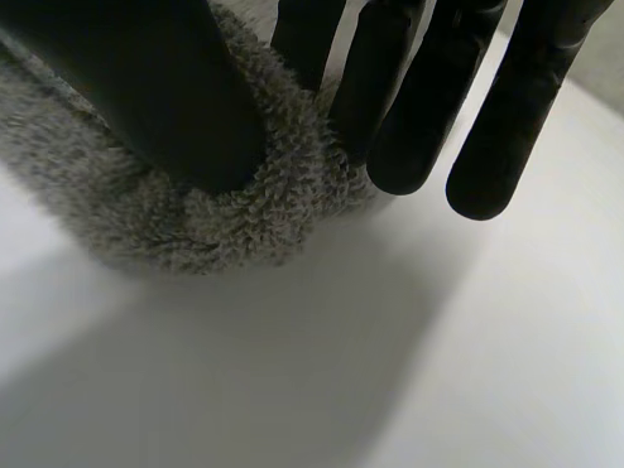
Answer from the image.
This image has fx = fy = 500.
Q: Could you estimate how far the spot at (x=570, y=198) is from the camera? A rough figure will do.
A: Around 11 inches.
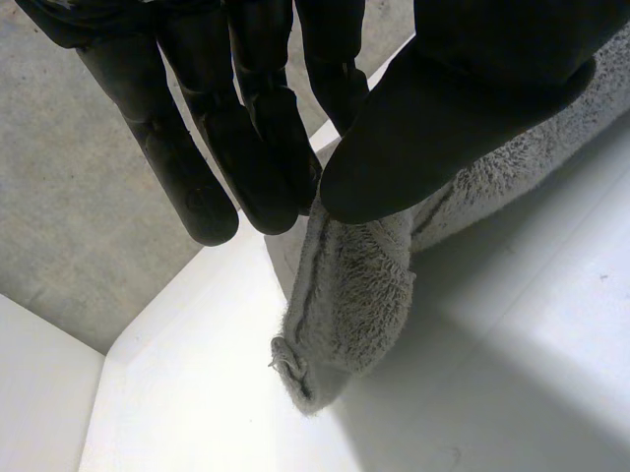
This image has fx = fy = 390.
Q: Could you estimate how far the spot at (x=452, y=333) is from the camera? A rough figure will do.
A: Around 8 inches.
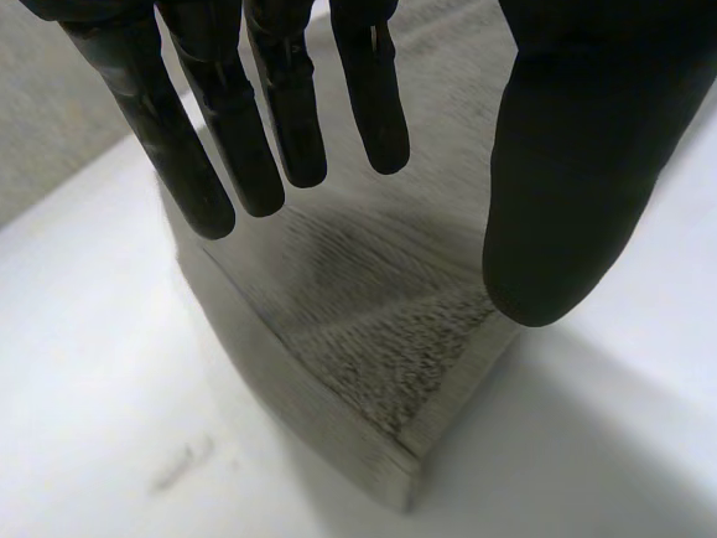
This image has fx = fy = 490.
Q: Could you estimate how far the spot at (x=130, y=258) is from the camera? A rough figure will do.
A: Around 13 inches.
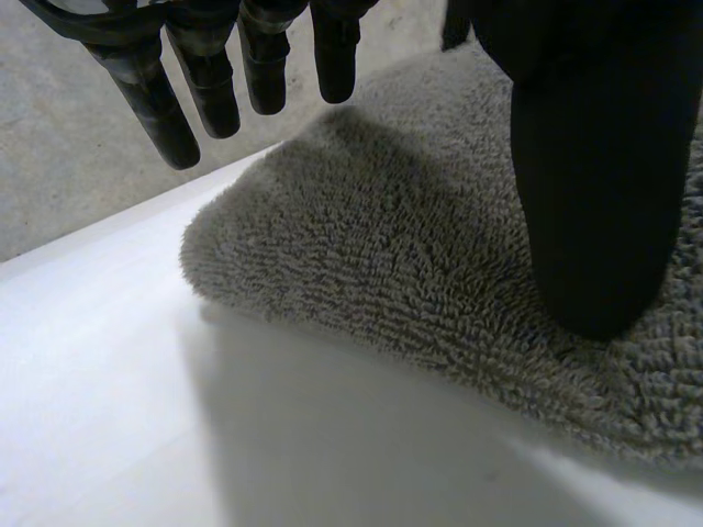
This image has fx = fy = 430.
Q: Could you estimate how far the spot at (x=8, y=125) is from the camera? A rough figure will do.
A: Around 20 inches.
